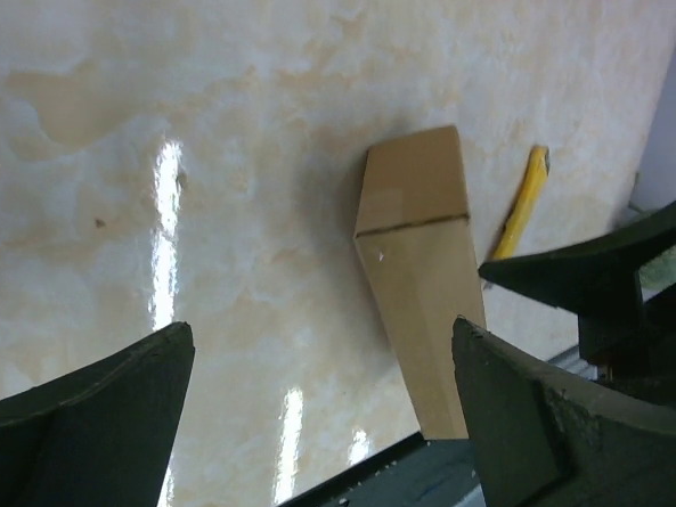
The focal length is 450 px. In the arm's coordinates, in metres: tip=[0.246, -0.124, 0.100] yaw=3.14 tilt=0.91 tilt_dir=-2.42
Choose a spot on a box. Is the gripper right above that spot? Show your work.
Box: pixel (414, 242)
Going straight down, the gripper lands at: (191, 271)
Gap right in the image ≈ 0.070 m
Gap up in the image ≈ 0.015 m
Image right, in the arm's axes = (cos(yaw), sin(yaw)) = (cos(3.14), sin(3.14)) = (-1.000, 0.002)
Image up, in the arm's axes = (-sin(yaw), cos(yaw)) = (-0.002, -1.000)
Move = gap right × image right + gap up × image up = 0.070 × (-1.000, 0.002) + 0.015 × (-0.002, -1.000) = (-0.070, -0.015) m
Target = tip + move = (0.246, -0.124) + (-0.070, -0.015) = (0.176, -0.139) m
Distance to move = √((-0.070)² + (-0.015)²) = 0.072 m
Lined up (within 0.02 m)? 0.072 ≥ 0.02, so no
